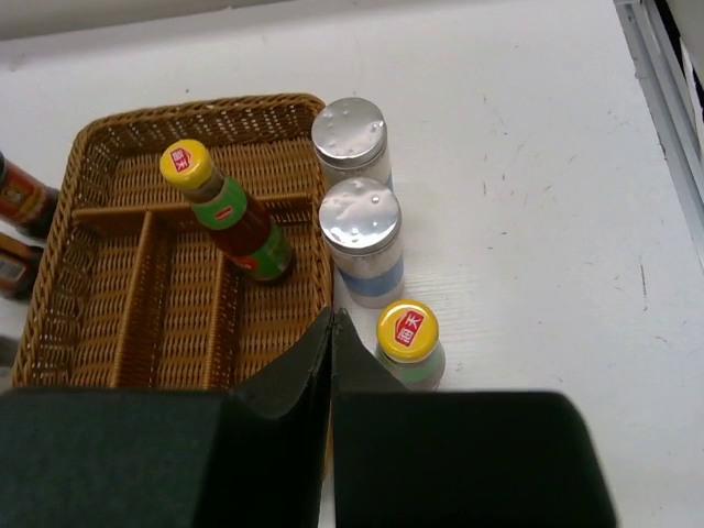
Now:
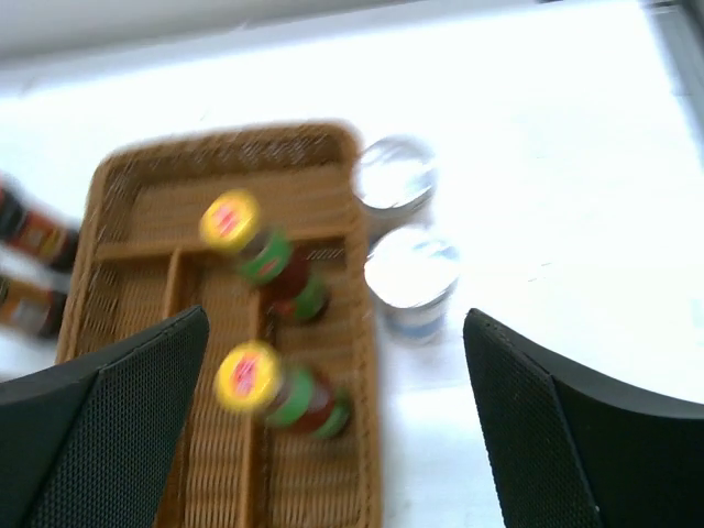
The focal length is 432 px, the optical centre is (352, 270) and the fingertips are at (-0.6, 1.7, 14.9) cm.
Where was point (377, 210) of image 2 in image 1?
[333, 160]
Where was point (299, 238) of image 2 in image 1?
[267, 199]
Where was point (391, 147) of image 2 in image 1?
[350, 104]
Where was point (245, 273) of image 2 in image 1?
[201, 218]
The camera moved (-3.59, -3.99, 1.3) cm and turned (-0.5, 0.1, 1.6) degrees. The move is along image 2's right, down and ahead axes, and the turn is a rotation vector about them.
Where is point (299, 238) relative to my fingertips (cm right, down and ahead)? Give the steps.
Same point in image 1: (267, 199)
Lens distortion: small
With the camera's turn undone = (267, 199) rotated by (0.5, -0.1, -1.6) degrees = (264, 198)
Disparity in y = 198 - 238 = -40 px
Pixels from centre = 198 - 270 = -72 px
Depth = (focal length * move down - pixels from centre * move ahead) / disparity = (432 * (-3.99) - (-72) * 1.3) / (-40) = (-1723.68 - (-93.6)) / (-40) = -1630.08 / (-40) = 40.8 cm
Right of the camera = (x - centre x) * depth / focal length = (299 - 352) * 40.8 / 432 = -5.0 cm
Down from the camera = (y - centre y) * depth / focal length = (238 - 270) * 40.8 / 432 = -3.0 cm
Offset = (right, down, depth) - fingertips = (-5.0, -3.0, 40.8) - (-0.6, 1.7, 14.9) = (-4.4, -4.7, 25.9) cm
Between the fingers? no
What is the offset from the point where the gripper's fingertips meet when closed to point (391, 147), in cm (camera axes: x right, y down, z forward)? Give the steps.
Same point in image 1: (350, 104)
Lens distortion: small
With the camera's turn undone = (350, 104) rotated by (0.5, -0.1, -1.6) degrees = (345, 100)
Disparity in y = 100 - 147 = -47 px
Pixels from centre = 100 - 270 = -170 px
Depth = (focal length * move down - pixels from centre * move ahead) / disparity = (432 * (-3.99) - (-170) * 1.3) / (-47) = (-1723.68 - (-221)) / (-47) = -1502.68 / (-47) = 32.0 cm
Right of the camera = (x - centre x) * depth / focal length = (391 - 352) * 32.0 / 432 = 2.9 cm
Down from the camera = (y - centre y) * depth / focal length = (147 - 270) * 32.0 / 432 = -9.1 cm
Offset = (right, down, depth) - fingertips = (2.9, -9.1, 32.0) - (-0.6, 1.7, 14.9) = (3.5, -10.8, 17.1) cm
Between the fingers? no
